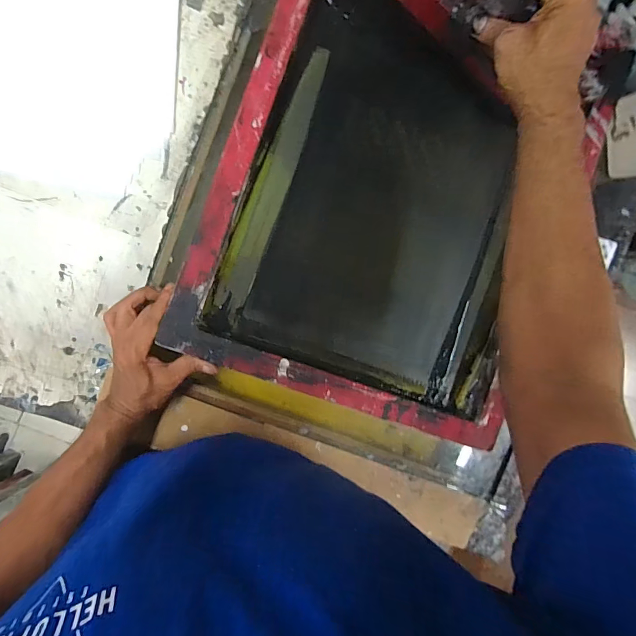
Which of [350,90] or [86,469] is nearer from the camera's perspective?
[86,469]

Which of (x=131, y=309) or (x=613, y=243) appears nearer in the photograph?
(x=131, y=309)

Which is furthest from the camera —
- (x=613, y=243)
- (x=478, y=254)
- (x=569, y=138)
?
(x=613, y=243)

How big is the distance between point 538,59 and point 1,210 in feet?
1.825

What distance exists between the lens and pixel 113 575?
21.3 centimetres

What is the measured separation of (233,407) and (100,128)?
372 millimetres

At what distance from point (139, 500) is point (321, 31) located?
0.508m

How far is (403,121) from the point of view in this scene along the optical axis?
18.47 inches

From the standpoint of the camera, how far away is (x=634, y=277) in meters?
1.328

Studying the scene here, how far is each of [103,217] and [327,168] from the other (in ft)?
0.881

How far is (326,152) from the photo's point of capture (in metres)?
0.455

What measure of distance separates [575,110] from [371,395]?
32.3 centimetres

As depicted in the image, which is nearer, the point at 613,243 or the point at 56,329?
the point at 56,329

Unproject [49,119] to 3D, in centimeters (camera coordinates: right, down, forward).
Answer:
(-30.5, -22.5, 40.7)

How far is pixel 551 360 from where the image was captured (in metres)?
0.339

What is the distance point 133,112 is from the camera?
424mm

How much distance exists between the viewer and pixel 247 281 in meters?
0.453

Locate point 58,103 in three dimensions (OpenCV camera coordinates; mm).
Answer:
(-294, -244, 405)

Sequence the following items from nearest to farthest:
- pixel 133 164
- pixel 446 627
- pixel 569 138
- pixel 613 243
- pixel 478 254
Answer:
pixel 446 627, pixel 569 138, pixel 133 164, pixel 478 254, pixel 613 243

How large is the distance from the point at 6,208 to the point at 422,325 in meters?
0.517

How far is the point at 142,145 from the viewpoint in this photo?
1.415 ft

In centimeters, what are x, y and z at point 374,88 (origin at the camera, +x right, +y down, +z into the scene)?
(6.2, -26.3, 44.9)

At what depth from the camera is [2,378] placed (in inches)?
17.38
